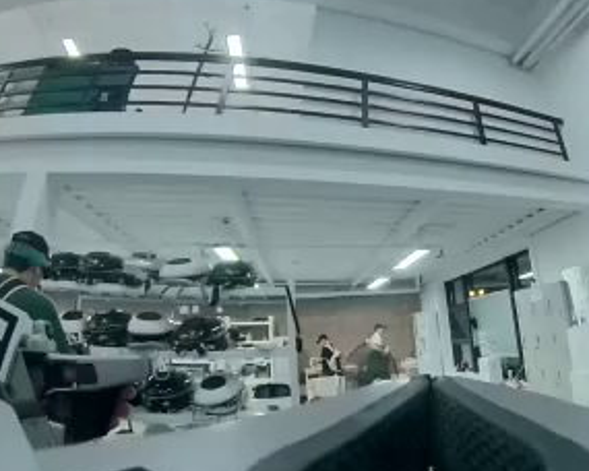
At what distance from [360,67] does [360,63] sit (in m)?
0.077

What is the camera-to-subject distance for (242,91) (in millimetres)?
2942

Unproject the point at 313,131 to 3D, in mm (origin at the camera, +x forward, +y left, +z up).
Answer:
(2559, -119, 853)

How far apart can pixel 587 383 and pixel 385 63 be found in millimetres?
4459

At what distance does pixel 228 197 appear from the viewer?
3.320 m

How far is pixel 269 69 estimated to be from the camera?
318.5cm

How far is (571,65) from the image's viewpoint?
2757 millimetres

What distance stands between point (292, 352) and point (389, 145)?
1.811m

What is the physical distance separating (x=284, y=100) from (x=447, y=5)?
119.35 inches

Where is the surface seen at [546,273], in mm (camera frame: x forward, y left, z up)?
(3400, -3463, -613)

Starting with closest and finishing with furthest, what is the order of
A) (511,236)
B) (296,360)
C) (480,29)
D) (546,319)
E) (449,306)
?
(296,360) < (546,319) < (480,29) < (511,236) < (449,306)

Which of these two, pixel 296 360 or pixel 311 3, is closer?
pixel 296 360

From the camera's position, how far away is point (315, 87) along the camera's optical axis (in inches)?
120.65

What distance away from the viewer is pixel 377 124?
115.67 inches

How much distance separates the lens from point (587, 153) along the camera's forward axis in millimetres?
2608

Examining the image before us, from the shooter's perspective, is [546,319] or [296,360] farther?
[546,319]

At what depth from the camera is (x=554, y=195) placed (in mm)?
2486

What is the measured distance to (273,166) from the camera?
2.560 m

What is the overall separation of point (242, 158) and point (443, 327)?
6275mm

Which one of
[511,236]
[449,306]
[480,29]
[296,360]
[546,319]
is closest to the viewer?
[296,360]

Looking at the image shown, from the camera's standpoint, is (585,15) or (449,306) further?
(449,306)

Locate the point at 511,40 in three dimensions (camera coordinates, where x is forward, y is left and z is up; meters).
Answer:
(3.369, -2.974, 3.029)

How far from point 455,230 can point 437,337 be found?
3581 mm
